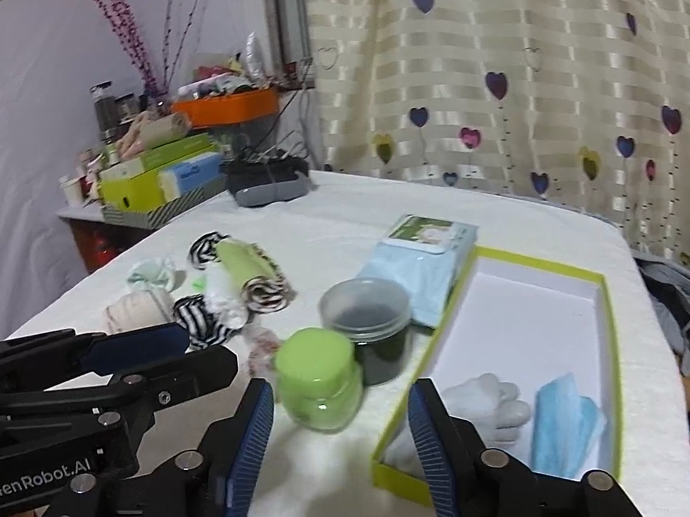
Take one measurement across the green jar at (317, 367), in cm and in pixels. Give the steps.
True size ~ 7.2 cm
Endpoints: (314, 327), (324, 430)
Size in the image = sqrt((324 - 314)**2 + (430 - 327)**2) = 103 px
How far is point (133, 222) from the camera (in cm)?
67.7
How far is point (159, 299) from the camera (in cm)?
34.9
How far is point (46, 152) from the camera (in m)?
0.877
